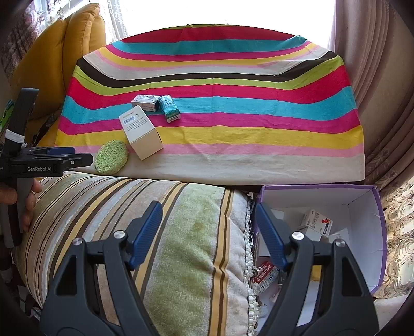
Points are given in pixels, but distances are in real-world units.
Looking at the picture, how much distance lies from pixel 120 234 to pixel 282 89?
0.484 metres

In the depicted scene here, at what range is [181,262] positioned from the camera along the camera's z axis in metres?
0.109

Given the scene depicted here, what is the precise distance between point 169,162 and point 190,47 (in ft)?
1.736

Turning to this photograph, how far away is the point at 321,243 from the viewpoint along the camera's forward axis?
0.208 ft

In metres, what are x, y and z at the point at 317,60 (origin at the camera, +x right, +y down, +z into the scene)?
(0.323, -0.300, 0.325)

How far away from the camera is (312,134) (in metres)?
0.294

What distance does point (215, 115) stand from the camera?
32.7cm

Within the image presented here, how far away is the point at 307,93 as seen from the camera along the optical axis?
0.361 meters

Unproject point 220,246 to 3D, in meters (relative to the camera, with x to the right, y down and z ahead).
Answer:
(0.010, 0.081, 0.134)

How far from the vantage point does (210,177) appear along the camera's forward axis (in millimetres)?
248

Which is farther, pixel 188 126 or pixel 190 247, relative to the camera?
pixel 188 126

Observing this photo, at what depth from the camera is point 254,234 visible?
193 mm

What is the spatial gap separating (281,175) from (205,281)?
7.97 inches

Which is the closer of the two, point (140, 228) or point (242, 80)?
point (140, 228)

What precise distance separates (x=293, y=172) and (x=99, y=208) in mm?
287

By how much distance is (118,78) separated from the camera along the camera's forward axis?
1.517ft

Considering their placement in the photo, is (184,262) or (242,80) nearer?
(184,262)
